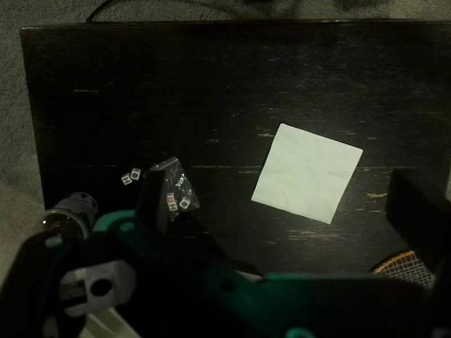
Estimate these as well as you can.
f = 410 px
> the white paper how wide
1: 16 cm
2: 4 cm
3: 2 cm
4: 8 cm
1
